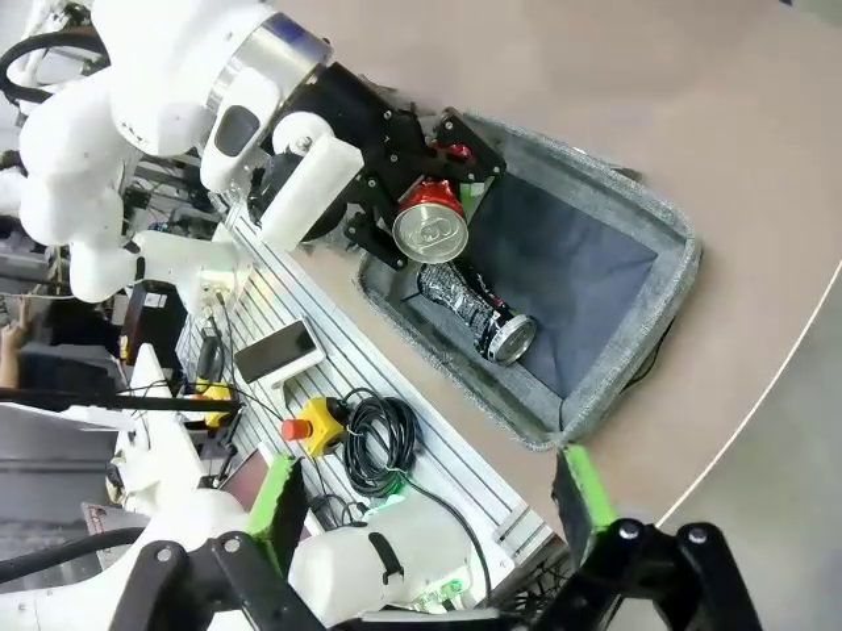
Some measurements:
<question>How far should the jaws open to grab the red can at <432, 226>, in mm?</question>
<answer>roughly 50 mm</answer>
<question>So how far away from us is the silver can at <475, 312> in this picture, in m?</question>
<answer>roughly 0.45 m</answer>
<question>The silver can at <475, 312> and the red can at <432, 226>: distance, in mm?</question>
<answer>roughly 143 mm</answer>
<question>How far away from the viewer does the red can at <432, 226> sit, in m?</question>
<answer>roughly 0.33 m</answer>
